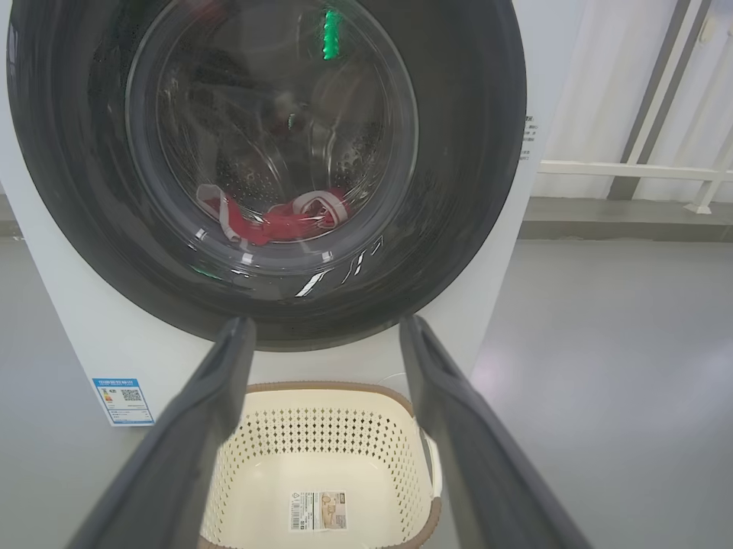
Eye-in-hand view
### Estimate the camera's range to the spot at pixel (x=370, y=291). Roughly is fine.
18 inches

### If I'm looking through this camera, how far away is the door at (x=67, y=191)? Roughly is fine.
14 inches

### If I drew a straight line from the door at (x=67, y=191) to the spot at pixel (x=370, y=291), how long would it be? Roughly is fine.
14 inches

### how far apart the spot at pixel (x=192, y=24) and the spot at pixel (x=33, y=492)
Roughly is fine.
27 inches

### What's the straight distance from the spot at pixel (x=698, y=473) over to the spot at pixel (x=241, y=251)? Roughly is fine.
33 inches

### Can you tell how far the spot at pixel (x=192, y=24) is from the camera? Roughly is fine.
14 inches

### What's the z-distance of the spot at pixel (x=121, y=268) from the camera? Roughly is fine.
16 inches

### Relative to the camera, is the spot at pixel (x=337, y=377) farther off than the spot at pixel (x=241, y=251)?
yep

